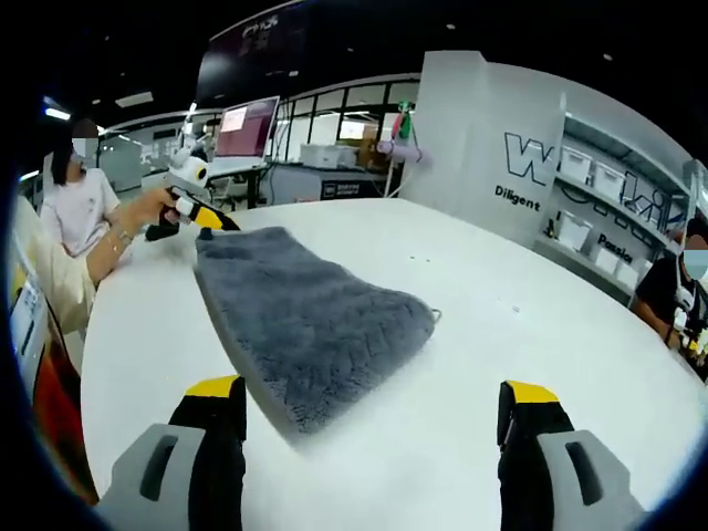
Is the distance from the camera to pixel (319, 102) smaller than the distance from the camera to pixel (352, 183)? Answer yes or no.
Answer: No
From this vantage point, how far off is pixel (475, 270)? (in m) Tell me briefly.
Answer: 0.48 m, roughly.
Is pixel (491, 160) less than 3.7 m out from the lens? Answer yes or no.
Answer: Yes
